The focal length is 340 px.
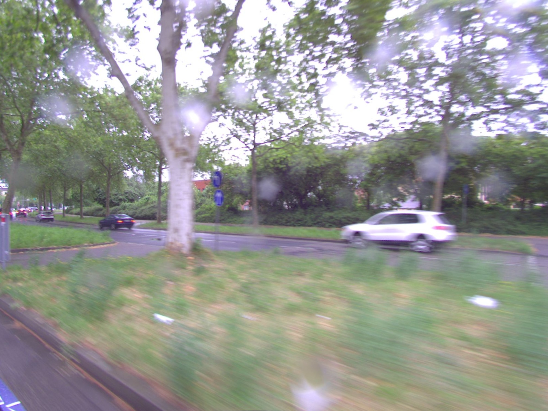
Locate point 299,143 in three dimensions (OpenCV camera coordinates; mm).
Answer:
(1913, -4688, 26558)

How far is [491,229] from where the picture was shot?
20.0 m

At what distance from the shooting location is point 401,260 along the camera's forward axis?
25.1ft

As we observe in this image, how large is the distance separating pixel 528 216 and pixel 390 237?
1128cm

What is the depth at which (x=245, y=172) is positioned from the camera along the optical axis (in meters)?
34.2

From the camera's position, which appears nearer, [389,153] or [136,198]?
[389,153]

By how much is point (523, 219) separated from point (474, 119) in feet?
28.4

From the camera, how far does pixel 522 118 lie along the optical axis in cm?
1742

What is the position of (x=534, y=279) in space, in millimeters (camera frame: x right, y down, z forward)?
(4805, 1340, 6594)

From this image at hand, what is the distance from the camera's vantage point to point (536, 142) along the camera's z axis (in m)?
20.5

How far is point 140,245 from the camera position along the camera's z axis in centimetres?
1699

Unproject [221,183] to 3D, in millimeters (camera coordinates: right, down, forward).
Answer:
(-1873, -742, 11917)

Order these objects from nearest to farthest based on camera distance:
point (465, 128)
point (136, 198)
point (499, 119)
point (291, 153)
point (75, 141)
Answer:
1. point (499, 119)
2. point (465, 128)
3. point (291, 153)
4. point (75, 141)
5. point (136, 198)

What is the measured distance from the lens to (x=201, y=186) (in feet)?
188

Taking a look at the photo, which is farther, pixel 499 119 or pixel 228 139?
pixel 228 139

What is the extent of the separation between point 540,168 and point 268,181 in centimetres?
1849

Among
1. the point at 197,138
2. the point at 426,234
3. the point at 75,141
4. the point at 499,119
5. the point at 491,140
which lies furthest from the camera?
the point at 75,141

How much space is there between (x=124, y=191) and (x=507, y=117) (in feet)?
156

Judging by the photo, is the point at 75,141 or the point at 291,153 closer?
the point at 291,153

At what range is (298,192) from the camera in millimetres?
33535

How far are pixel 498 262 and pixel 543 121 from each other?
519 inches

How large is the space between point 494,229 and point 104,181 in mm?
44913

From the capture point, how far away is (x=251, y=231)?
2287 centimetres
